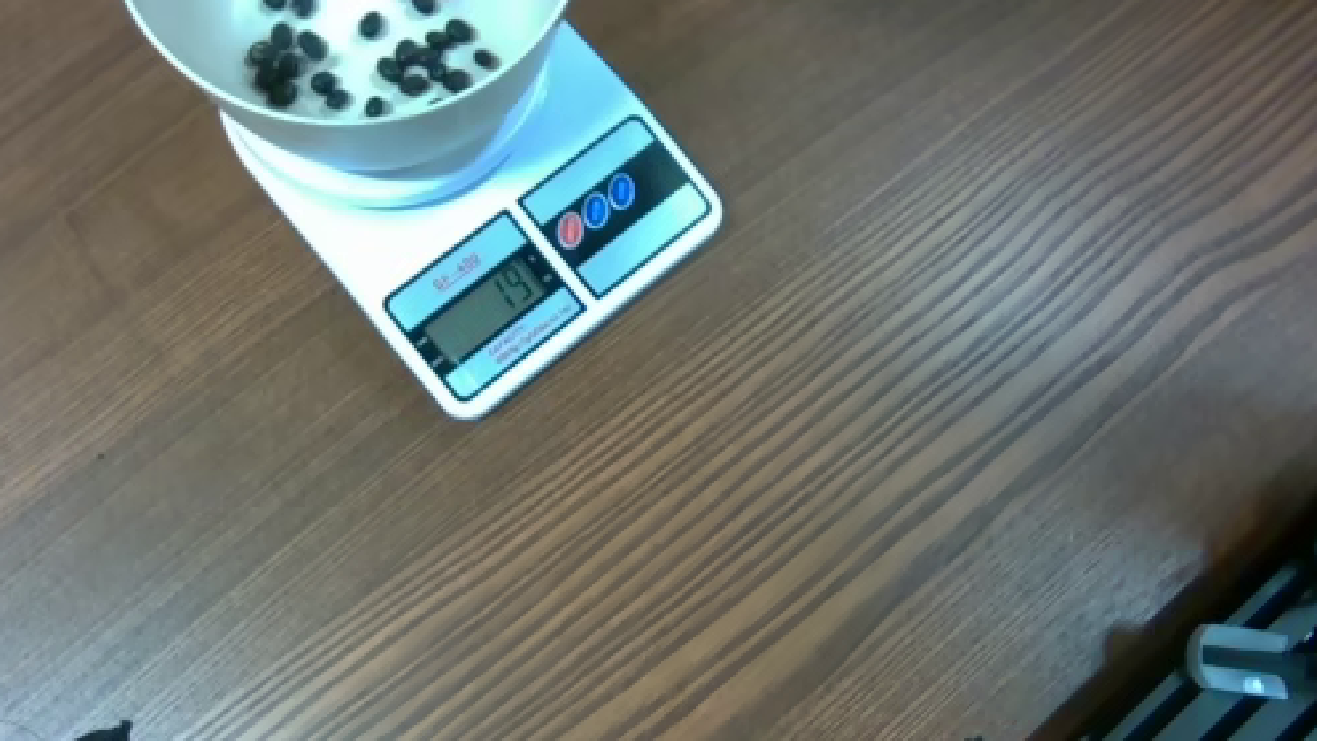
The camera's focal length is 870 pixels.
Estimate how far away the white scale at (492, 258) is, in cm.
38.4
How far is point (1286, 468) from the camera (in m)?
0.381
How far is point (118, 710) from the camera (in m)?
0.348
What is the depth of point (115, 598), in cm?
35.6
